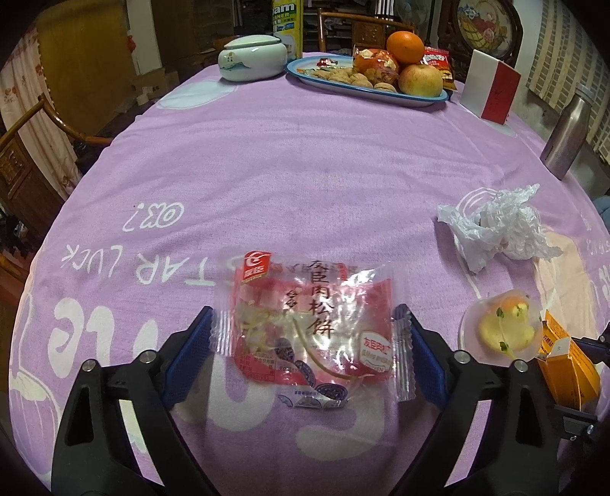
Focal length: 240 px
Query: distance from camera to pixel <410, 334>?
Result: about 0.100 m
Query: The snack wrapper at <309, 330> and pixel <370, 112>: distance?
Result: about 0.275 m
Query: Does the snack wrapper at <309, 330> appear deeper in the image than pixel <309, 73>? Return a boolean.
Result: false
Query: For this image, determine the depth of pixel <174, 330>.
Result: about 0.108 m
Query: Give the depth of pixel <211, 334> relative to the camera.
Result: about 0.106 m
